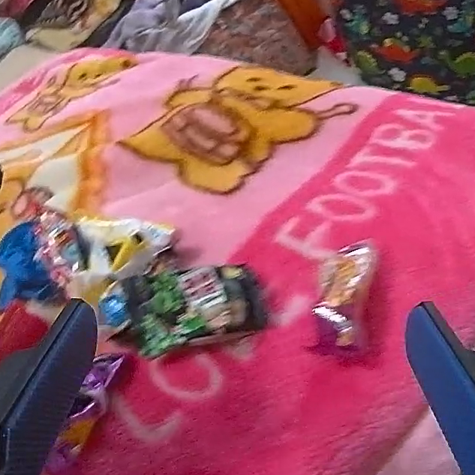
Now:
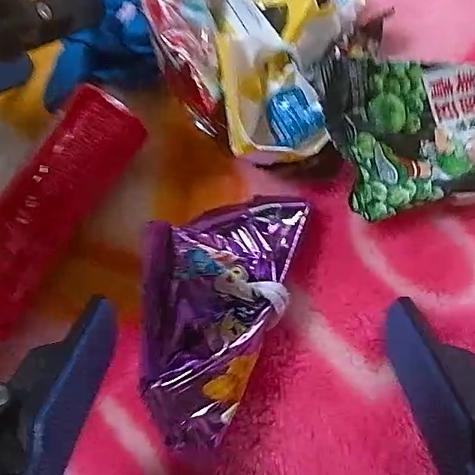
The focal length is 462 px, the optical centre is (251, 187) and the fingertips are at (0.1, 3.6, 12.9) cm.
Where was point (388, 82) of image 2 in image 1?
[160, 285]
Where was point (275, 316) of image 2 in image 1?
[98, 404]
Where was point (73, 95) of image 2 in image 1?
[10, 306]
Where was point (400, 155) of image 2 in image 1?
[169, 323]
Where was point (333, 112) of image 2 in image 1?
[133, 306]
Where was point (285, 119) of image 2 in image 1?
[110, 312]
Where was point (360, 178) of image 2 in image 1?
[145, 338]
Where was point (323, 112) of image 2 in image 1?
[127, 306]
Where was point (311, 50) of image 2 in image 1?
[131, 270]
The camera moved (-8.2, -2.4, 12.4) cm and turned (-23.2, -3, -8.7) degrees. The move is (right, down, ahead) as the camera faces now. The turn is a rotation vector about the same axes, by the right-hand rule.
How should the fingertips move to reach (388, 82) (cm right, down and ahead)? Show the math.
In image 1: (160, 285)
Lens distortion: small
With the camera's turn undone = (160, 285) rotated by (23.2, 3, 8.7) degrees = (186, 83)
Disparity in x = 186 - 388 = -202 px
Pixels from centre = 186 - 251 = -65 px
Depth = (focal length × move right - pixels from centre × move ahead) / disparity = (462 × (-8.2) - (-65) × 12.4) / (-202) = (-3788.4 - (-806)) / (-202) = -2982.4 / (-202) = 14.8 cm
Right of the camera ≈ 4.6 cm
Down from the camera ≈ -3.5 cm
Offset = (right, down, depth) - fingertips = (4.6, -3.5, 14.8) - (0.1, 3.6, 12.9) = (4.5, -7.1, 1.9) cm
Between the fingers? no
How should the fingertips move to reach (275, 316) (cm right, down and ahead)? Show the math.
In image 1: (98, 404)
Lens distortion: too large to triangulate
Depth by eye ≈ 11.4 cm
Right of the camera = (x - centre x) × depth / focal length = (275 - 251) × 11.4 / 462 = 0.6 cm
Down from the camera = (y - centre y) × depth / focal length = (316 - 187) × 11.4 / 462 = 3.2 cm
Offset = (right, down, depth) - fingertips = (0.6, 3.2, 11.4) - (0.1, 3.6, 12.9) = (0.5, -0.4, -1.5) cm
Between the fingers? yes
